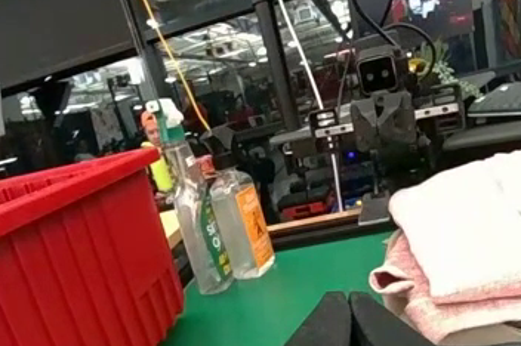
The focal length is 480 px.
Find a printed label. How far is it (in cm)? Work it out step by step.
Pixel: (249, 206)
Opposite edges: (244, 190), (266, 260)
Size in the image = sqrt((266 - 244)^2 + (260 - 190)^2) = 73 px
Real size: about 11.3 cm
Depth = focal length * real size / size in the image = 480 * 11.3 / 73 = 74.3 cm
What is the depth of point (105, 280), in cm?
44.0
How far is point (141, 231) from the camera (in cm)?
52.3
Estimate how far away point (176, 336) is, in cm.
58.8
